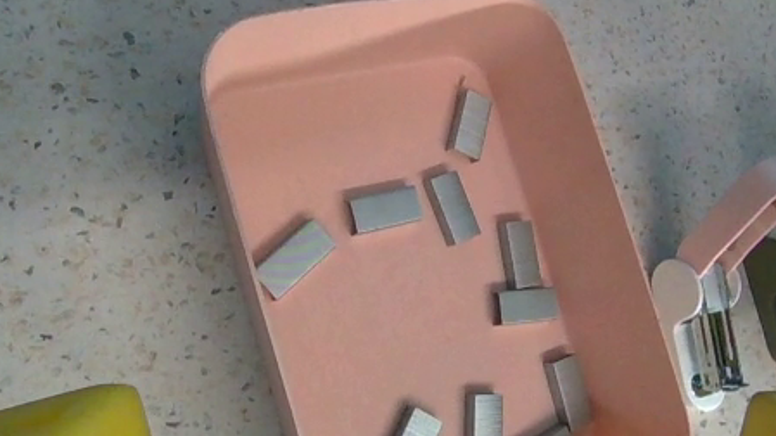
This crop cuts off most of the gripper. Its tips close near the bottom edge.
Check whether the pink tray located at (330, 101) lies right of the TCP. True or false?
false
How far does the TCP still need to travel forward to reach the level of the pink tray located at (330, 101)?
15.7 centimetres
